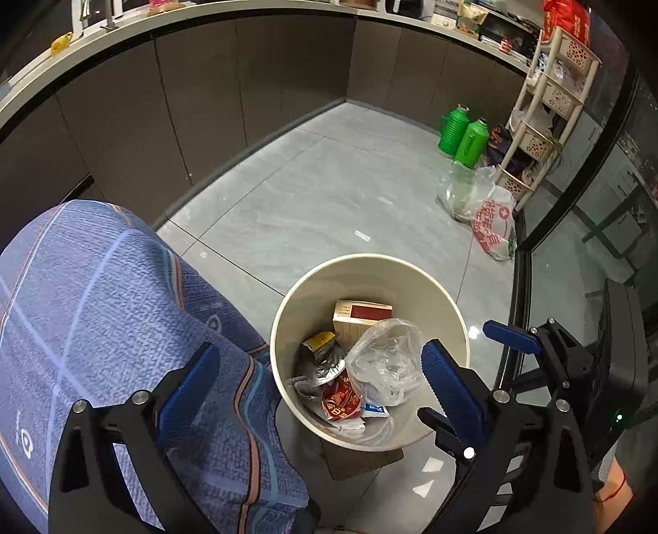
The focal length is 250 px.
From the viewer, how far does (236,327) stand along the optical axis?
0.965 ft

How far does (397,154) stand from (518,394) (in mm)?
1244

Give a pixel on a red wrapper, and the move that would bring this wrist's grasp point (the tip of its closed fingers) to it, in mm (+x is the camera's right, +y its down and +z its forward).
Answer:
(339, 401), offset (24, 138, 190)

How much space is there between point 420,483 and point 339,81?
6.755ft

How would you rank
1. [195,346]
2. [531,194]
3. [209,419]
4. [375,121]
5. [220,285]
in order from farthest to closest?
[375,121], [531,194], [220,285], [195,346], [209,419]

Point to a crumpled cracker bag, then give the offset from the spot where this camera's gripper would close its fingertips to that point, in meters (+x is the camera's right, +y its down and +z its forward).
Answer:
(323, 355), offset (0.001, 0.080, 0.224)

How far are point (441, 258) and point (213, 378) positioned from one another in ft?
3.016

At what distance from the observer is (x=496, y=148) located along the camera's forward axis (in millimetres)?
945

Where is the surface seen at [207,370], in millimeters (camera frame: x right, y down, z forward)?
(-49, 40, 94)

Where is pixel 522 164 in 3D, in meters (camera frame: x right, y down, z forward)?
(0.987, -0.556, 0.864)

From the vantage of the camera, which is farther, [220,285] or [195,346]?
[220,285]

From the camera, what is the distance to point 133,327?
11.0 cm

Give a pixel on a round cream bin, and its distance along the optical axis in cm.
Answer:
[448, 300], 24.4 cm

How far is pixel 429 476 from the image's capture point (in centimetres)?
49.3

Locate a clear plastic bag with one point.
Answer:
[387,366]

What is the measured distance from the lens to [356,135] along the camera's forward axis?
4.178 feet

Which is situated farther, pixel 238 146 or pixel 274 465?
pixel 238 146

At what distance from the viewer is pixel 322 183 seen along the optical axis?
1.021m

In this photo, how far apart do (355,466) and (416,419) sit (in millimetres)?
220

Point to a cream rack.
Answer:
(543, 103)

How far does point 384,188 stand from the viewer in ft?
3.410

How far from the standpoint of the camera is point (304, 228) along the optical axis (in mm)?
888
